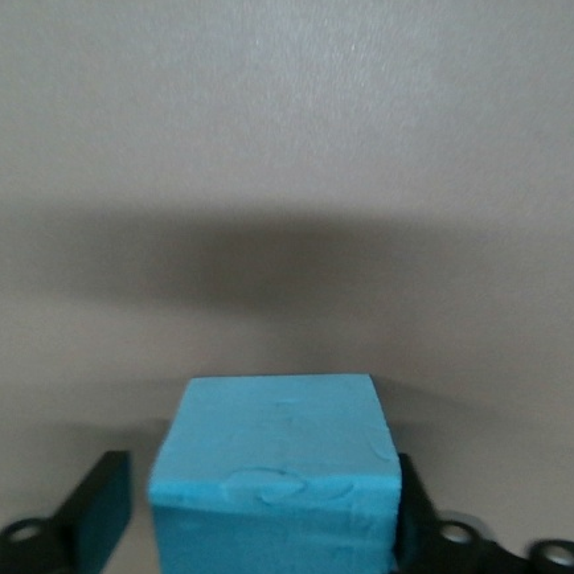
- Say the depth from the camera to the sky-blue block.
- About 4.8 inches.
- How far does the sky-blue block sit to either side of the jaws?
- Right 0.3 inches.
